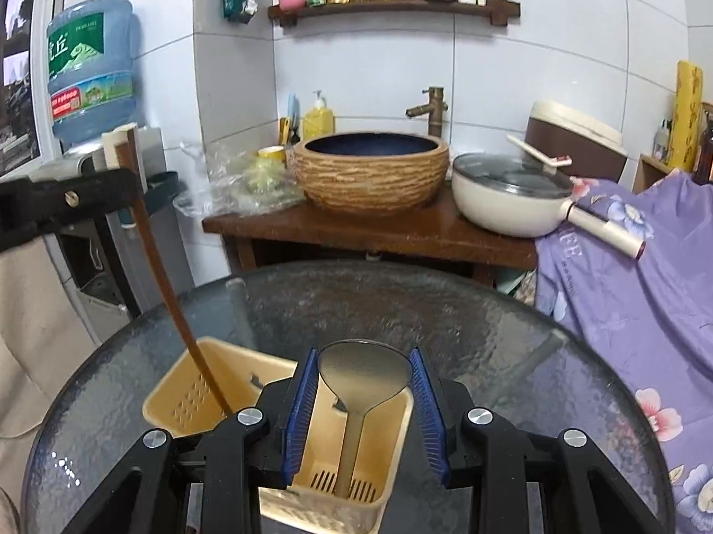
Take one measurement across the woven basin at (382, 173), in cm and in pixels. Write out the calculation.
True span ≈ 34.4 cm
Opposite edges: (295, 173), (445, 173)
Apparent span = 445 - 295 = 150 px
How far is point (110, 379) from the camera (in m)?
0.331
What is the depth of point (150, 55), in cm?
59.3
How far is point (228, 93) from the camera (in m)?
0.753
